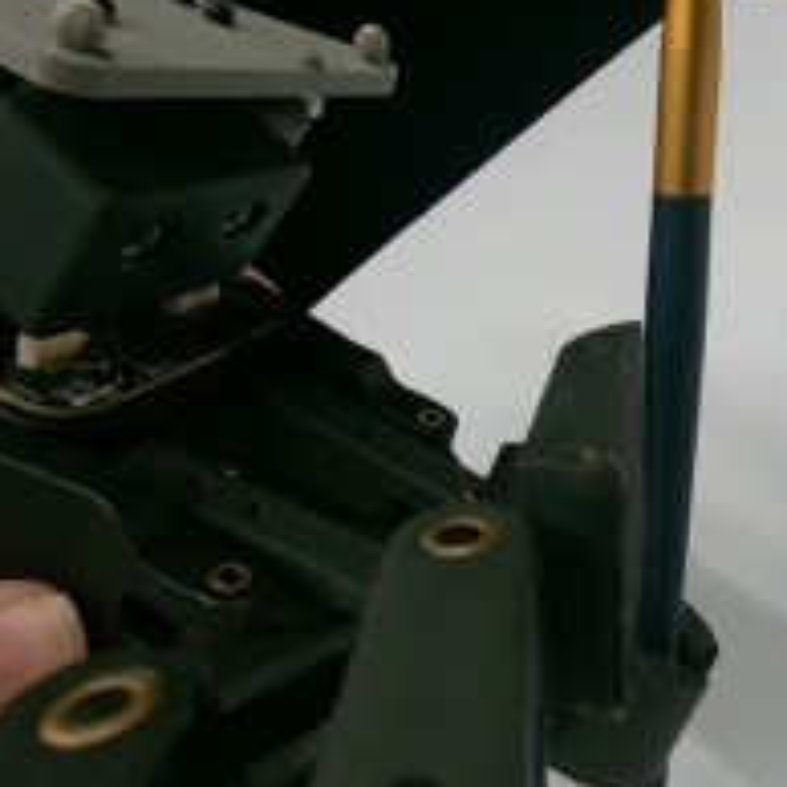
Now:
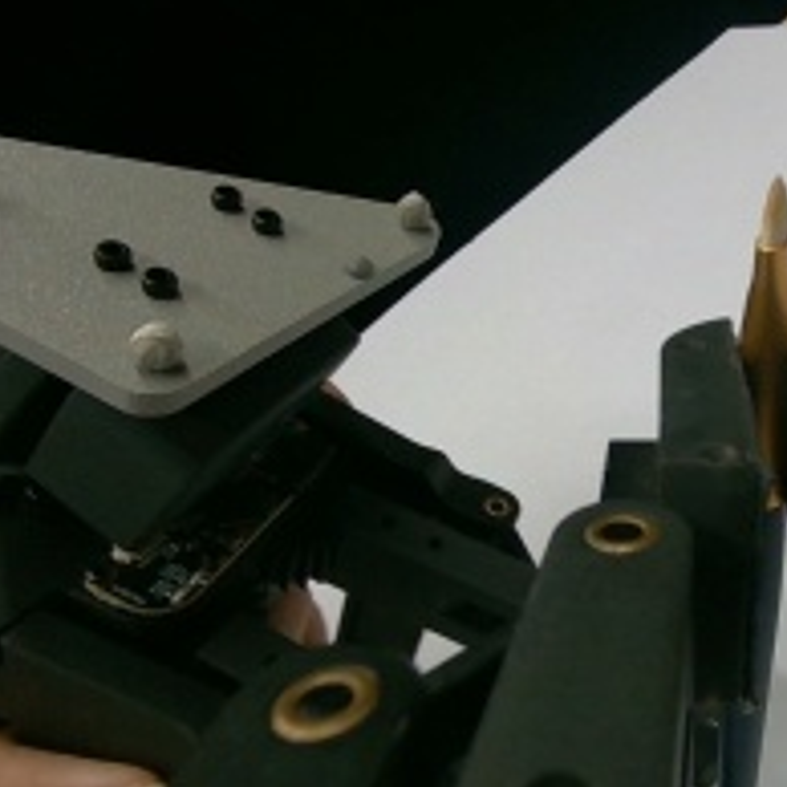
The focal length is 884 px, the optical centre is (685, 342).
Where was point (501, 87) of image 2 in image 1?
[460, 69]
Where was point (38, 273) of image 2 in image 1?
moved
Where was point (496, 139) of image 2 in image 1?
[457, 123]
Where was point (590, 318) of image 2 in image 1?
[551, 286]
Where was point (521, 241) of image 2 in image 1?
[478, 212]
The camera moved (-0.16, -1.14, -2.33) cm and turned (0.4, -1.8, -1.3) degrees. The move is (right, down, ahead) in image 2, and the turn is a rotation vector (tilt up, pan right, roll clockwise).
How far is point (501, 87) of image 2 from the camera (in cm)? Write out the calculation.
Same point in image 1: (460, 69)
Lens distortion: small
Corrected for the turn = (460, 69) rotated by (-0.4, 1.8, 1.3) degrees = (496, 73)
Disparity in y = 73 − 87 = -14 px
Pixels from centre = 73 − 342 = -269 px
Depth = (focal length × move down − pixels from centre × move ahead) ÷ disparity = (884 × (-1.14) − (-269) × (-2.33)) ÷ (-14) = (-1007.76 − 626.77) ÷ (-14) = -1634.53 ÷ (-14) = 116.8 cm
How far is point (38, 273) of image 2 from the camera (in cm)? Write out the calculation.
Same point in image 1: it moved, so can't triangulate
Estimated depth ≈ 10.1 cm
